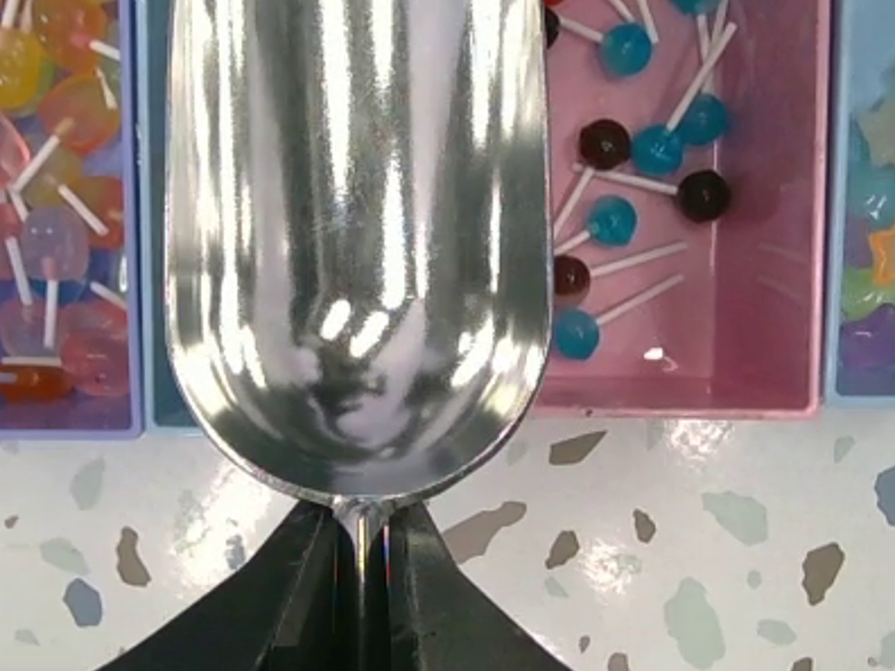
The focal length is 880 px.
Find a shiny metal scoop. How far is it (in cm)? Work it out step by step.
Position in the image: (358, 254)
Edge pixels: (168, 173), (545, 173)
Size in pixels = 545 - 168 = 377 px
Actual size ≈ 5.6 cm
Distance = focal length * actual size / size in pixels = 880 * 5.6 / 377 = 13.1 cm
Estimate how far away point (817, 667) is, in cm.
26.2
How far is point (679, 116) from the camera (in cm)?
24.0
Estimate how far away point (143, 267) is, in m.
0.196
